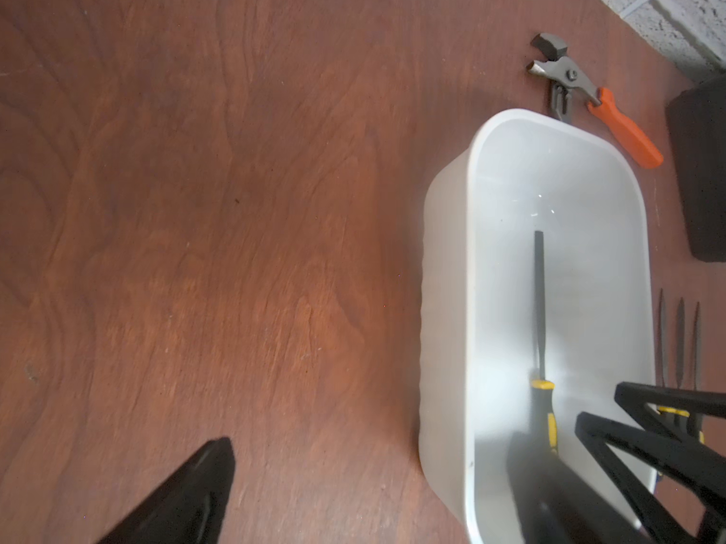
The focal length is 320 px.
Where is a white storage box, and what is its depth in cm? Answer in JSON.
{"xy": [541, 176], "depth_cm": 26.3}
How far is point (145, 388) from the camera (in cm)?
16.2
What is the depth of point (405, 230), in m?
0.232
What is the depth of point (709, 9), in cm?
39.6
